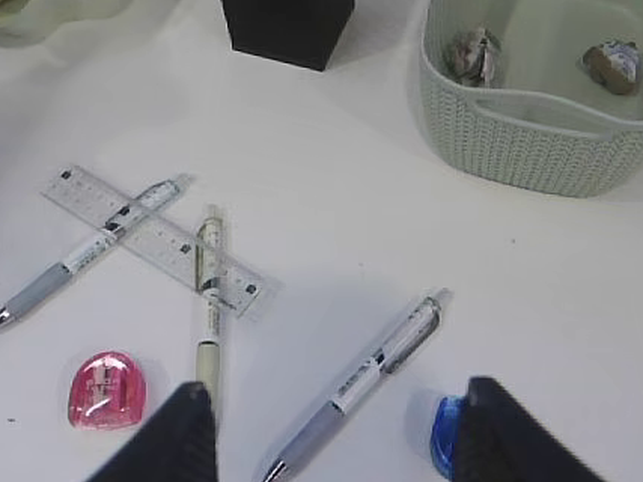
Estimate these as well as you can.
In the camera image, which side of the hand is the pen at x=357, y=387 on: right or left? right
What's the sideways direction that gets the gripper in line with the blue pencil sharpener at x=443, y=430? right
Is a 15 centimeters forward movement of the gripper going to undershoot the blue pencil sharpener at x=443, y=430 with the fingertips? yes
Is 10 centimeters forward too far, in the sense that the gripper's fingertips would go past the pen at x=357, y=387? no
